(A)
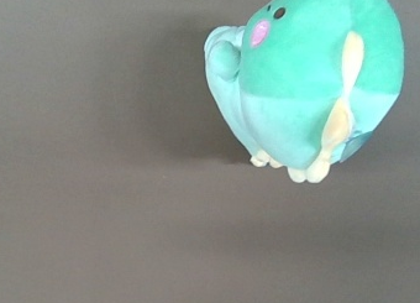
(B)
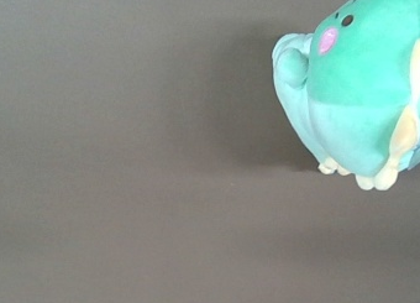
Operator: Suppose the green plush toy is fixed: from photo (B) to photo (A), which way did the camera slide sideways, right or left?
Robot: Right
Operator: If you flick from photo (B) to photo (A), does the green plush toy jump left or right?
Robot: Left
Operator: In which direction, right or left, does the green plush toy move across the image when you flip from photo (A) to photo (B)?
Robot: Right
